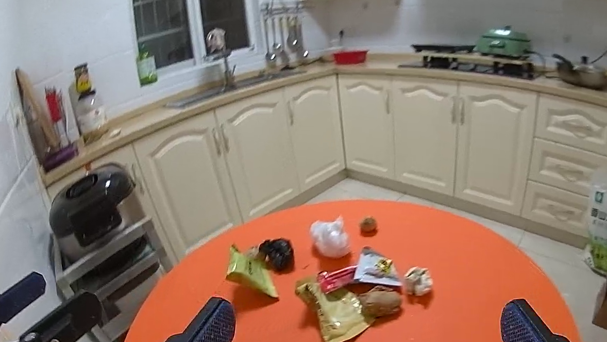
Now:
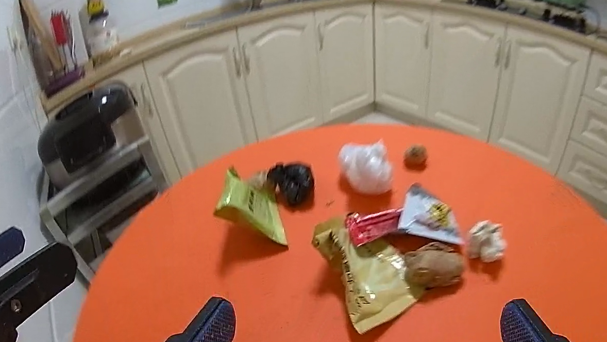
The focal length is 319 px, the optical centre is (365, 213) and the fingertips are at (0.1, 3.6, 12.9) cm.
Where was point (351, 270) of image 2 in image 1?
[322, 308]
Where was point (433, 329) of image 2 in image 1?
out of view
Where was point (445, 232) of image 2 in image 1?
[388, 278]
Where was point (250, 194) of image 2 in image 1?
[248, 263]
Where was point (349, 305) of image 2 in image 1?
[322, 331]
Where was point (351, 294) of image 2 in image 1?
[322, 323]
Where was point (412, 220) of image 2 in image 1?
[364, 272]
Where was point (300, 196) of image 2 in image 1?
[284, 262]
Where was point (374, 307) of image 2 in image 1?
[340, 331]
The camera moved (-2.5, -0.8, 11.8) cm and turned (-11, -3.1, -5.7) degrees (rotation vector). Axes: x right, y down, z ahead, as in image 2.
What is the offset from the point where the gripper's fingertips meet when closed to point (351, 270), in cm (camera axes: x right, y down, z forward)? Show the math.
In image 1: (322, 308)
Lens distortion: too large to triangulate
Estimated depth ≈ 23.5 cm
Right of the camera = (x - centre x) · depth / focal length = (351 - 365) · 23.5 / 319 = -1.0 cm
Down from the camera = (y - centre y) · depth / focal length = (270 - 213) · 23.5 / 319 = 4.2 cm
Offset = (right, down, depth) - fingertips = (-1.0, 4.2, 23.5) - (0.1, 3.6, 12.9) = (-1.1, 0.6, 10.6) cm
Between the fingers? no
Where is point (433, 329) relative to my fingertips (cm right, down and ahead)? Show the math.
In image 1: out of view, so can't triangulate
Estimated depth ≈ 21.1 cm
Right of the camera ≈ 4.8 cm
Down from the camera ≈ 8.2 cm
Offset = (right, down, depth) - fingertips = (4.8, 8.2, 21.1) - (0.1, 3.6, 12.9) = (4.7, 4.6, 8.2) cm
Between the fingers? no
